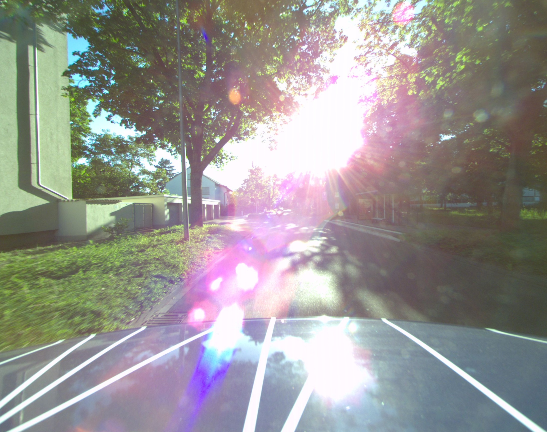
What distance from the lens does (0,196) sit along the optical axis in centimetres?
801

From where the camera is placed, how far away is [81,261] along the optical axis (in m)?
4.29

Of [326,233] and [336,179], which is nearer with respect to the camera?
[326,233]

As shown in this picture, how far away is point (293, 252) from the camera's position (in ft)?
27.5

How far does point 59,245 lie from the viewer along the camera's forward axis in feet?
32.8

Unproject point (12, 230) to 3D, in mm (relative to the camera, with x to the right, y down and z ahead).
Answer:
(-10121, 542, 8398)

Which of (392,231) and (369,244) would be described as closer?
(369,244)

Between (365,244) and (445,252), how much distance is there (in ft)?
11.2

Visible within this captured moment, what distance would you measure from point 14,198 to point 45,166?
1884 mm

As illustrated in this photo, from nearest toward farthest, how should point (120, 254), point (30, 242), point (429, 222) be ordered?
1. point (120, 254)
2. point (30, 242)
3. point (429, 222)

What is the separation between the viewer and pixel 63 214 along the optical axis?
10092 mm

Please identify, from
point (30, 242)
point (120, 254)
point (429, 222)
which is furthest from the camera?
point (429, 222)

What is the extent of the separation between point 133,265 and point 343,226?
53.3 feet

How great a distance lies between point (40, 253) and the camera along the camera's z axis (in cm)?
797

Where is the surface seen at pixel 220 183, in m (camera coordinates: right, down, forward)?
(-11.00, -6.75, 44.31)

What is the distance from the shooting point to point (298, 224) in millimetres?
22844

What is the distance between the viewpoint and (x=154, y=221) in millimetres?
15692

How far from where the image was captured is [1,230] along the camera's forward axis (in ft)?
26.5

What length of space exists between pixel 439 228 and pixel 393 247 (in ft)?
24.1

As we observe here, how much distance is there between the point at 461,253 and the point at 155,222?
16980mm

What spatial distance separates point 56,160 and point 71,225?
315 cm

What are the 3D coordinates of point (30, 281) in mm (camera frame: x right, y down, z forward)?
(-3597, 969, 3233)

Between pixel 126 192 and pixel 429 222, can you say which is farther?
pixel 126 192
